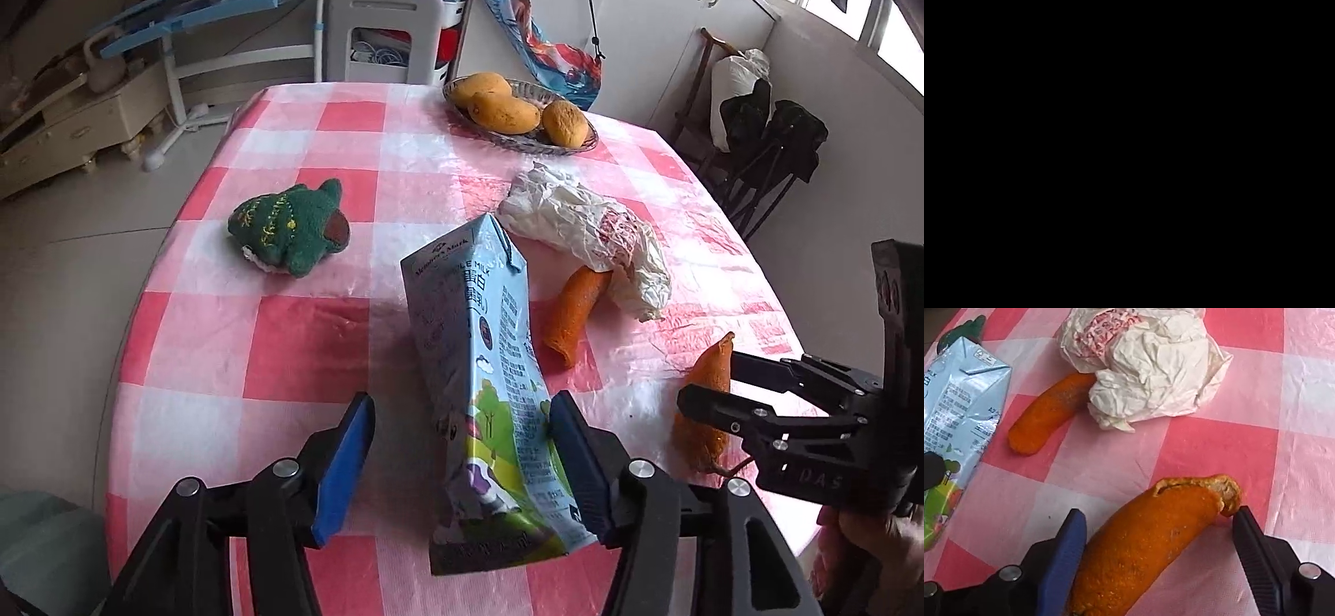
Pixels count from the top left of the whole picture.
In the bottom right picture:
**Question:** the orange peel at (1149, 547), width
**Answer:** 0.028 m.

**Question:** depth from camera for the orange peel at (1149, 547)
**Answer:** 0.101 m.

